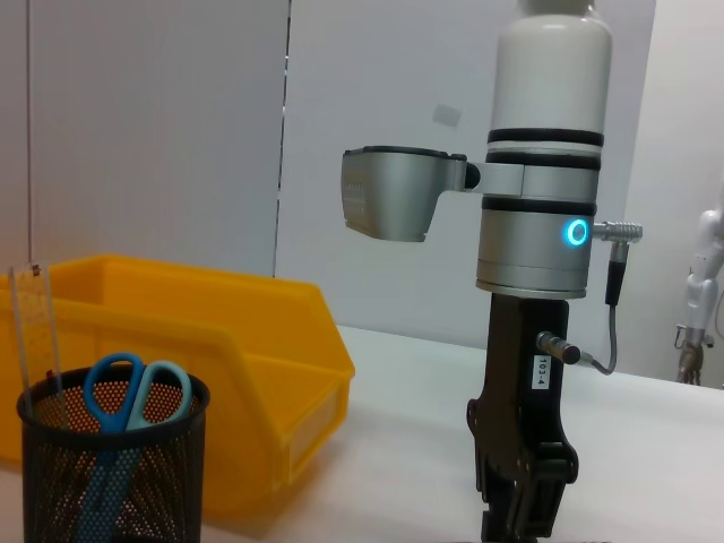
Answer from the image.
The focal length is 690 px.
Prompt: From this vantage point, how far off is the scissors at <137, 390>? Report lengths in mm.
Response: 348

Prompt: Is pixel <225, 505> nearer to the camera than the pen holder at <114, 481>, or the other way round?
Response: pen holder at <114, 481>

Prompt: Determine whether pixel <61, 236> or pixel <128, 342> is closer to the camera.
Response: pixel <128, 342>

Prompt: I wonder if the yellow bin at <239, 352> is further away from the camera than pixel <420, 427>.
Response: no

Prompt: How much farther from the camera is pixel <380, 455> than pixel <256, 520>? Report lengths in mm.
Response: 100

